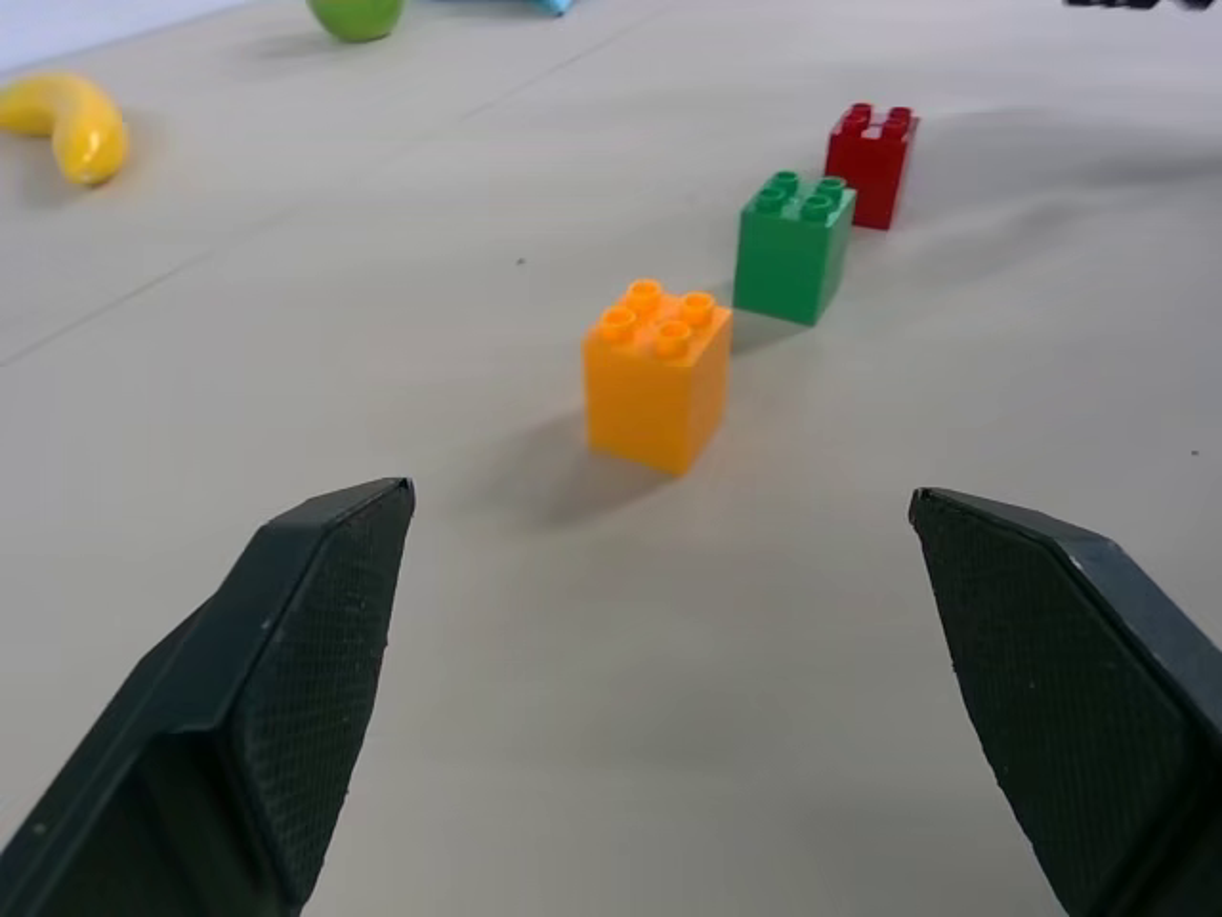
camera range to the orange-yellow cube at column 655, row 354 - 0.188 m
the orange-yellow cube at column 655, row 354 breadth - 0.040 m
